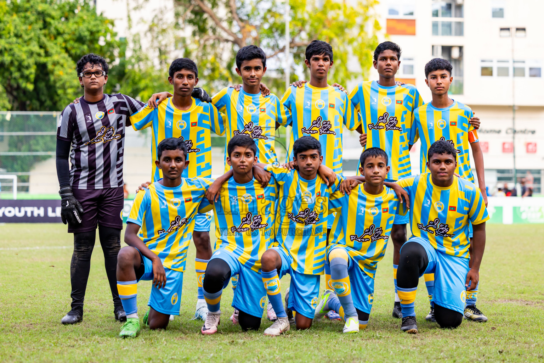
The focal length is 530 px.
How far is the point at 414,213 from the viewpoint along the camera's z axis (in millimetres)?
4199

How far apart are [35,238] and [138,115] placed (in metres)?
7.52

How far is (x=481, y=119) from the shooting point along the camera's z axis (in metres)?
27.4

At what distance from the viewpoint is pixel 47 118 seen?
16.2 metres

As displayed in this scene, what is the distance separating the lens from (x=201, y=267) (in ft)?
15.0

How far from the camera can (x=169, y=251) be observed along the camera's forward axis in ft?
13.0

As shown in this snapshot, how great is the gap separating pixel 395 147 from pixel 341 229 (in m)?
0.92

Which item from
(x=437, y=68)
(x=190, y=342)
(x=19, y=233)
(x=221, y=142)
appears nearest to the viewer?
(x=190, y=342)

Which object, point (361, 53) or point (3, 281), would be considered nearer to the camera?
point (3, 281)

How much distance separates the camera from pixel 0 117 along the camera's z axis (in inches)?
634

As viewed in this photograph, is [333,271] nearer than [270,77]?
Yes

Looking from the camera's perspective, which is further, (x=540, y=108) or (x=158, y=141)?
(x=540, y=108)

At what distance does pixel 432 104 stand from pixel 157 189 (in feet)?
8.02

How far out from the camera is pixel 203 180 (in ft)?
13.4

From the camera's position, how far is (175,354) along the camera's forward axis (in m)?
3.18

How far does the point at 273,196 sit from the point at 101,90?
68.9 inches

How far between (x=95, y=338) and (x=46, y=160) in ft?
45.9

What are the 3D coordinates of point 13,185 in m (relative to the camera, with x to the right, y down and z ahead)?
(-7.74, 0.12, 15.83)

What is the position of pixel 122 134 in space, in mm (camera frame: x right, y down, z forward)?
(-1280, -401, 4523)

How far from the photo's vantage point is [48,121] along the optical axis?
1616 cm

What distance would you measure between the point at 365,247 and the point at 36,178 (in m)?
14.4

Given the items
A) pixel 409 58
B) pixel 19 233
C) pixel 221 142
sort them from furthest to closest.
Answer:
pixel 409 58
pixel 221 142
pixel 19 233

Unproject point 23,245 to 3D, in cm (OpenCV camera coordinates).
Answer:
(-452, 116, 963)
